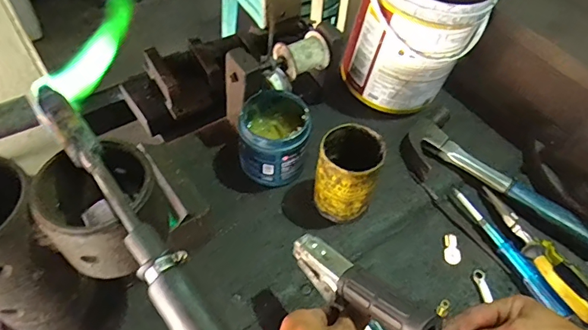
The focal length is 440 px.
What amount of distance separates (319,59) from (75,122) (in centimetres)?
35.9

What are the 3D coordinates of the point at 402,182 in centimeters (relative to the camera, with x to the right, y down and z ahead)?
(15.6, 2.5, 63.2)

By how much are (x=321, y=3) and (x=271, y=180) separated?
99.3cm

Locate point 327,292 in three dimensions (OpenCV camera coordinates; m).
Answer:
(0.031, 0.119, 0.410)

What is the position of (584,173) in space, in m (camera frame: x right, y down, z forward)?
(0.403, 0.012, 0.610)

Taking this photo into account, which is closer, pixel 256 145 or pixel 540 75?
pixel 256 145

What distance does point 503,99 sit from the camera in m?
0.716

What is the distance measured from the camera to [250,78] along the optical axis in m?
0.590

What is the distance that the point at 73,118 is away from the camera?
0.336 metres

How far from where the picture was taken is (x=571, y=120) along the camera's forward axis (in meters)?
0.634

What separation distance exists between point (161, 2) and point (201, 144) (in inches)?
76.37

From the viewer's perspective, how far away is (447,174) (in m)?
0.644

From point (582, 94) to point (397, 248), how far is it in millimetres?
330

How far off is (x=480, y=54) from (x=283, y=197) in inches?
15.65

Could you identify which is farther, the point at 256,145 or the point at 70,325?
the point at 256,145

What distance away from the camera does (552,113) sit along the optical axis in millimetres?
649

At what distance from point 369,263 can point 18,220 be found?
0.376m

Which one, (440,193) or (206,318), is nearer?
(206,318)

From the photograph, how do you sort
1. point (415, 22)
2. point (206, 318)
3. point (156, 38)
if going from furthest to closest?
point (156, 38) > point (415, 22) > point (206, 318)

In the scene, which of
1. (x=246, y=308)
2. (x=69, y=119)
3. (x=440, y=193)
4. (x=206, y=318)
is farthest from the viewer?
(x=440, y=193)

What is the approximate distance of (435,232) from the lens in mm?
588

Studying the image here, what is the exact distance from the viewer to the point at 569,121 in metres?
0.637

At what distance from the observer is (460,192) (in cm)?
61.0
